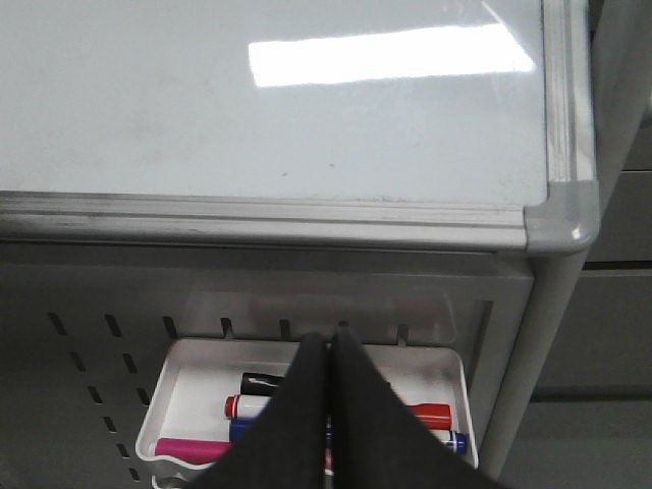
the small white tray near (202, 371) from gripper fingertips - 26 centimeters
